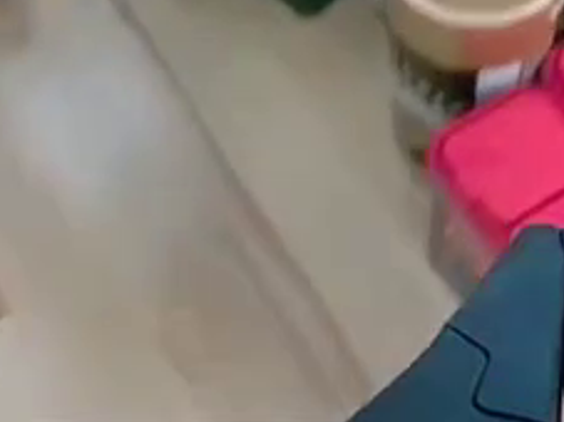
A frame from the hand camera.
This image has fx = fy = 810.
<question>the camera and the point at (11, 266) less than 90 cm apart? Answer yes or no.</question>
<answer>Yes</answer>
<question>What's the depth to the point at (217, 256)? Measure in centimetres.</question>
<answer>About 37.9 cm</answer>
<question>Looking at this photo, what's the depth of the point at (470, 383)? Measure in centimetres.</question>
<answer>About 6.4 cm</answer>
